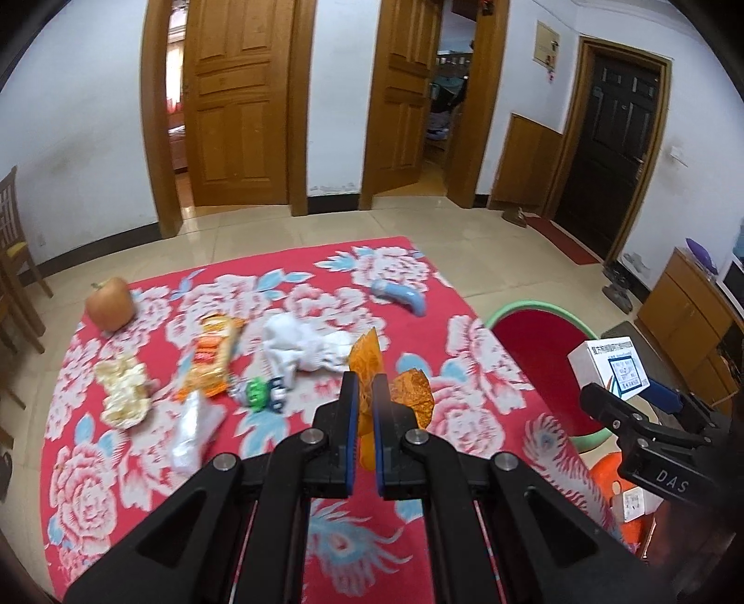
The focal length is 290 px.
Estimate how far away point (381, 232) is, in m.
1.668
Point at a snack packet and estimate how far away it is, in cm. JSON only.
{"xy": [208, 374], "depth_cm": 22.1}
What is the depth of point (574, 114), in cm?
162.5
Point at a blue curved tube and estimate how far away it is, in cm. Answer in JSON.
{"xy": [404, 294], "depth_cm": 32.8}
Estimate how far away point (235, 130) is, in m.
1.474
